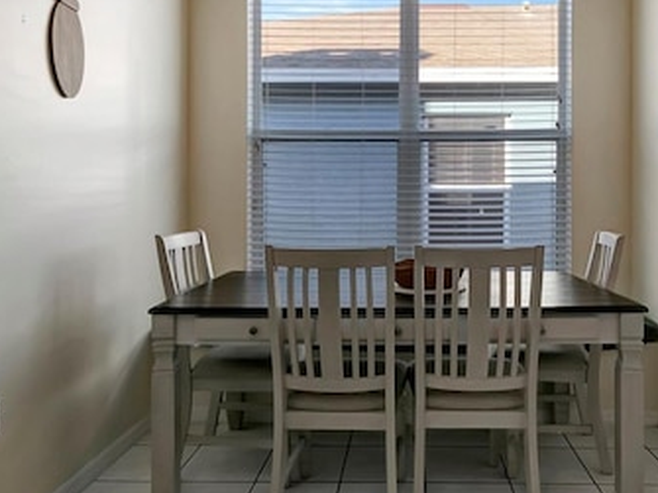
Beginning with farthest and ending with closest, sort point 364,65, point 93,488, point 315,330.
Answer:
point 364,65
point 93,488
point 315,330

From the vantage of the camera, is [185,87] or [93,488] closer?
[93,488]

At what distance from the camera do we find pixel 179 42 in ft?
10.8

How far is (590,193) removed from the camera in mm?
3312

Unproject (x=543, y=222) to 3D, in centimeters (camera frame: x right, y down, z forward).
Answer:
(122, -14, 340)

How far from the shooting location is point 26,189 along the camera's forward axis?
2.04 metres

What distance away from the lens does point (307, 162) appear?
11.5ft

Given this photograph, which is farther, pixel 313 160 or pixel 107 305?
pixel 313 160

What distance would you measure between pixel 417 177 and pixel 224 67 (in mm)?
1271

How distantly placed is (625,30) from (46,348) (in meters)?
3.20

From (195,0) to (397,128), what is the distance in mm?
1371

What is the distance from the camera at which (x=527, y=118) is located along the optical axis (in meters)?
3.34

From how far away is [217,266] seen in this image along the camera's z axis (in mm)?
3551

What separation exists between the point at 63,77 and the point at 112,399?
1.39 metres

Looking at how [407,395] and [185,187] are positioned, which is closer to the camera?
[407,395]

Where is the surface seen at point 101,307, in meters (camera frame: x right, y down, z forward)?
(-0.93, 0.24, 2.61)

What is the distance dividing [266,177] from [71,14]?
150 centimetres

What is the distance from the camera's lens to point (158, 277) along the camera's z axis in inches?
126

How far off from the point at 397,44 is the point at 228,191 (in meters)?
1.29

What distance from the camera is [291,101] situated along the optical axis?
348 cm

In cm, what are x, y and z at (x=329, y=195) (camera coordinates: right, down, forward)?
(1, -31, 352)

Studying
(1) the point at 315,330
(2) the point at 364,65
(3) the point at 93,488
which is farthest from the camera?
(2) the point at 364,65

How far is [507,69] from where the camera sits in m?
3.34
